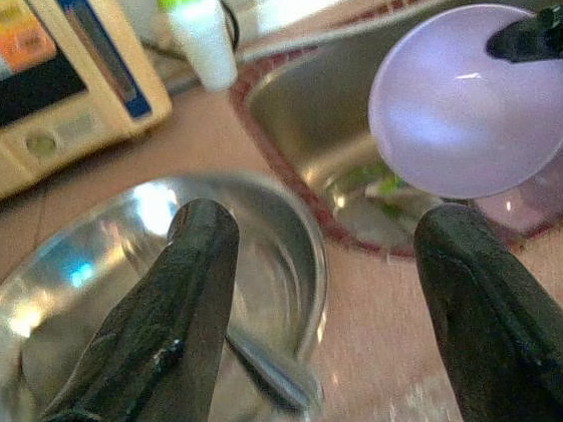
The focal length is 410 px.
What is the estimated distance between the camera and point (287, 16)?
0.48 m

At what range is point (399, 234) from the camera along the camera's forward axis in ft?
1.24

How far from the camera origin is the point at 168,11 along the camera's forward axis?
348 millimetres

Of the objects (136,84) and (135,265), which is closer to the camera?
(135,265)

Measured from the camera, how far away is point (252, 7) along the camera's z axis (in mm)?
461

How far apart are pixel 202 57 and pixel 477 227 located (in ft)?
1.14

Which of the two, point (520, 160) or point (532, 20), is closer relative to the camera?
point (532, 20)

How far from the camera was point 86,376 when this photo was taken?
5.7 cm

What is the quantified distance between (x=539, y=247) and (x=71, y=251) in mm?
245

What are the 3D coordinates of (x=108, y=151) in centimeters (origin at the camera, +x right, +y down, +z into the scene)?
(-15.2, -5.2, 36.0)

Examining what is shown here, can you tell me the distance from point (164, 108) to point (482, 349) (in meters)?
0.32

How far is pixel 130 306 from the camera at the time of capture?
0.220 ft

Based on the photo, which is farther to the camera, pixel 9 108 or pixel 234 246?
pixel 9 108

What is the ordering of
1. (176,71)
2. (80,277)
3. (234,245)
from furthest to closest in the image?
1. (176,71)
2. (80,277)
3. (234,245)

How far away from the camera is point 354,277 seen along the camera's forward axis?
0.642ft

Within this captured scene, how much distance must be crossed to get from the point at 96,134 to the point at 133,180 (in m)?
0.05

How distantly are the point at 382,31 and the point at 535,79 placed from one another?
18.6 centimetres

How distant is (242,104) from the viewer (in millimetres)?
370

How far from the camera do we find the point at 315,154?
0.45 m

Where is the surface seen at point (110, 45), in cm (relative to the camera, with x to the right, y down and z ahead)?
(-12.3, -11.9, 29.3)

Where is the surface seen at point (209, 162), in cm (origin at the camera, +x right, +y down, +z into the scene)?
(-5.5, -3.7, 31.0)

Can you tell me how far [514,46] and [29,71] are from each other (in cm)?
33.9

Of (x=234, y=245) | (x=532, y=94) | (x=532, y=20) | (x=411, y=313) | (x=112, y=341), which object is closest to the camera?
(x=112, y=341)
